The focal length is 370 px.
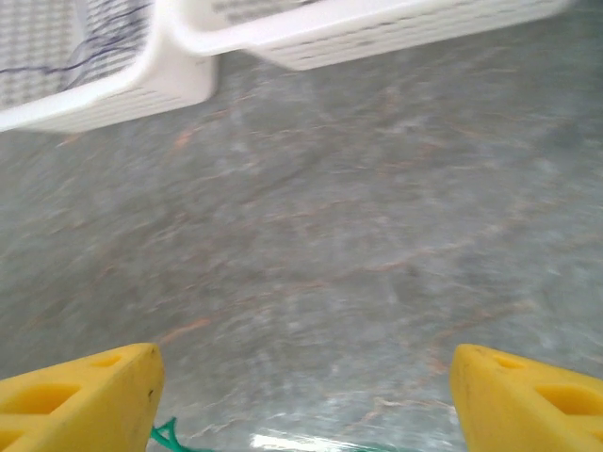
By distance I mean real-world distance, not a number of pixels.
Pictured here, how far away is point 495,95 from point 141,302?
335mm

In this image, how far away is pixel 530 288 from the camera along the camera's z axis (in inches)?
8.63

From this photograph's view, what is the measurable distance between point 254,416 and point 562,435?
0.876 ft

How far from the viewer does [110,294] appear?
360 millimetres

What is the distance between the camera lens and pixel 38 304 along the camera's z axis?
403mm

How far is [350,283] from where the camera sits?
264mm

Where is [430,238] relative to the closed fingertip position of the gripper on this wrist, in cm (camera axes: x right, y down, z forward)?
(8.3, -2.5, 15.3)

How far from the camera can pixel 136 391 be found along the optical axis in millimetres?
81

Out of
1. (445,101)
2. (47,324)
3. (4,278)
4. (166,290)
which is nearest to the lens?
(445,101)

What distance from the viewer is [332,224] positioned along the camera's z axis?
27.5cm

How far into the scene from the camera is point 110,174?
380 millimetres

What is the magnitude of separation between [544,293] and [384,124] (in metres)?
0.15

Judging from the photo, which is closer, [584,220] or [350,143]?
[584,220]

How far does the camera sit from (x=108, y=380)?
7.1cm

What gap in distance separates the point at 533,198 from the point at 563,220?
0.02 metres

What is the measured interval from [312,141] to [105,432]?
247 mm

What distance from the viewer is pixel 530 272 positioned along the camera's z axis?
22.0 cm

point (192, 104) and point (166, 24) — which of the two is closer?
point (166, 24)

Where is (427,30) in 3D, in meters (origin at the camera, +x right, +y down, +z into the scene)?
(0.076, -0.119, 0.227)

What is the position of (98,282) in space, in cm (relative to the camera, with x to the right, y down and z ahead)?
(-20.9, 6.0, 36.9)

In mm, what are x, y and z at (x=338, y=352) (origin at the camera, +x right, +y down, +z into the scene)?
(24, 92, 262)

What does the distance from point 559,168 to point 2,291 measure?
567 millimetres

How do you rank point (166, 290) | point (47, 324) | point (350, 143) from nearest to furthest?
point (350, 143)
point (166, 290)
point (47, 324)

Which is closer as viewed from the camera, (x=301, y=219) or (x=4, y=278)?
(x=301, y=219)

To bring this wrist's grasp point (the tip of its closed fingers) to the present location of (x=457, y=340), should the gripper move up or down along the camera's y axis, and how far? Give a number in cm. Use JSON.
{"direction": "down", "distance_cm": 3.9}

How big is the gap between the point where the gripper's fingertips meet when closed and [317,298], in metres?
0.18

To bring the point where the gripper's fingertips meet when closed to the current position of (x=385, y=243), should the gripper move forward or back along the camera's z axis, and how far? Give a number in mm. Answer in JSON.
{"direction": "forward", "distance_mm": 164}
